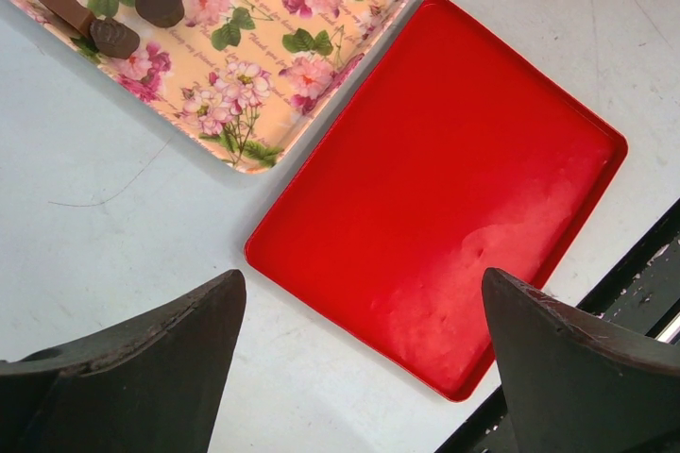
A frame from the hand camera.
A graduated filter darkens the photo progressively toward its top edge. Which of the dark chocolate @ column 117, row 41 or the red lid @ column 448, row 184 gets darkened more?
the dark chocolate
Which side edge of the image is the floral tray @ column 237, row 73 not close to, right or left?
right
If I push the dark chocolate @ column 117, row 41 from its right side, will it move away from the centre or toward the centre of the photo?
away from the centre
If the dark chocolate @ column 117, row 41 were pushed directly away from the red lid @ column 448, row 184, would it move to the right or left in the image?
left
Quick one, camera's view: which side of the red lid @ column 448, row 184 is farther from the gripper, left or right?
right
